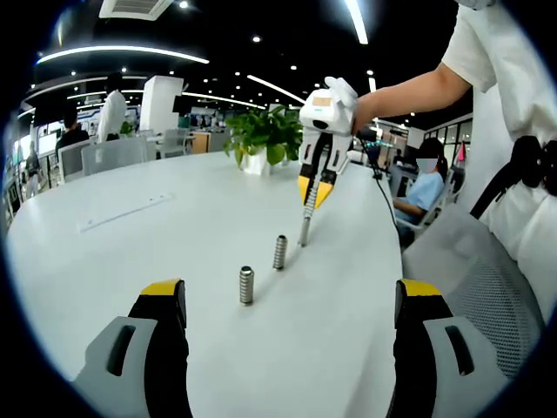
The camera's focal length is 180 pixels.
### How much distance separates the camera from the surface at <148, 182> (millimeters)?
about 515 mm

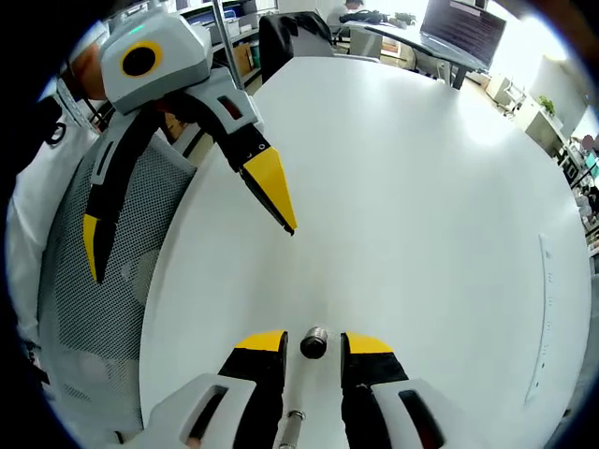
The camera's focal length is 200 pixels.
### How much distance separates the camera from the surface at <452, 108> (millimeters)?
about 271 mm

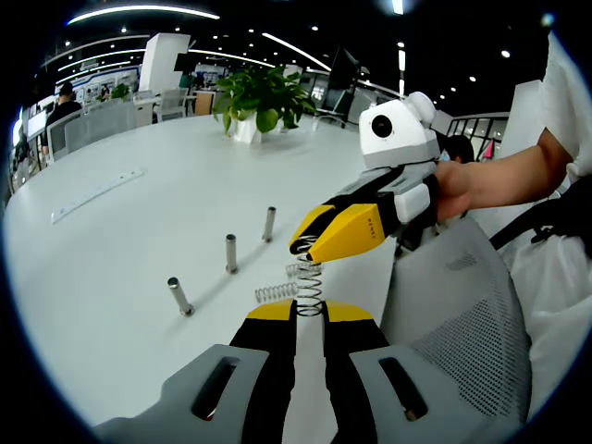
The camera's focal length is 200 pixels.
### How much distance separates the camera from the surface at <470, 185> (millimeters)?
about 154 mm

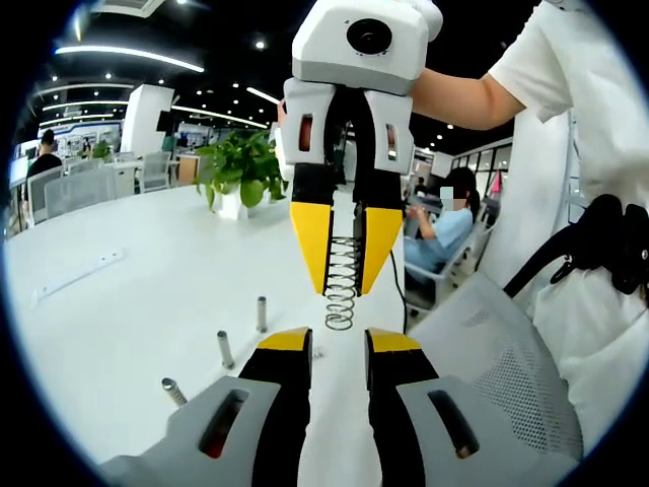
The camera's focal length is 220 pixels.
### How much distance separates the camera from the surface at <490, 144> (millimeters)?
about 3612 mm

